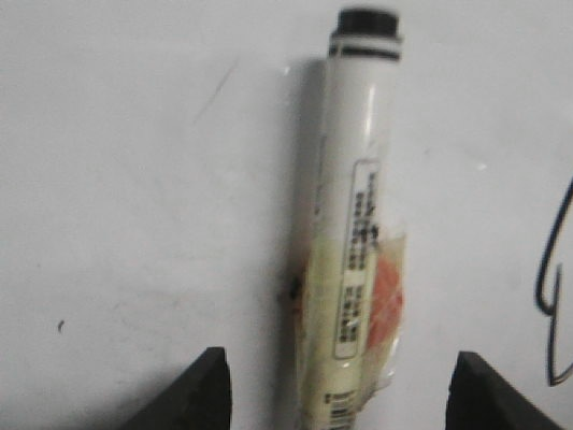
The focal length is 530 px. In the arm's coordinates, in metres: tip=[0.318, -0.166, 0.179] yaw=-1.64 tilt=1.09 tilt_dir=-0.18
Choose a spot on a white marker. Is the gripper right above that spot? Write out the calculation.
White marker: pixel (349, 280)
Spot straight below the gripper: (334, 400)
Gap right in the picture ≈ -0.004 m
Gap up in the picture ≈ 0.015 m
Picture right, in the arm's axes = (cos(yaw), sin(yaw)) = (cos(-1.64), sin(-1.64)) = (-0.069, -0.998)
Picture up, in the arm's axes = (-sin(yaw), cos(yaw)) = (0.998, -0.069)
Move = gap right · picture right + gap up · picture up = -0.004 · (-0.069, -0.998) + 0.015 · (0.998, -0.069) = (0.015, 0.003) m
Target = tip + move = (0.318, -0.166) + (0.015, 0.003) = (0.333, -0.163) m
Length of the move = √(0.015² + 0.003²) = 0.015 m
Lined up (within 0.02 m)? 0.015 < 0.02, so yes
